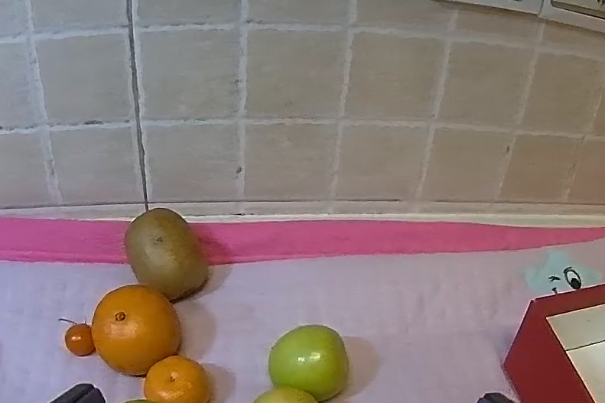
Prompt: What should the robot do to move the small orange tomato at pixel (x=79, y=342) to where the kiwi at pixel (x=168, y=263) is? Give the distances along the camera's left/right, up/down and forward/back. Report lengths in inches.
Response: 2.3 inches right / 2.2 inches up / 1.2 inches forward

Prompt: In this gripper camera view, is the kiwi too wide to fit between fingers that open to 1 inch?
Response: yes

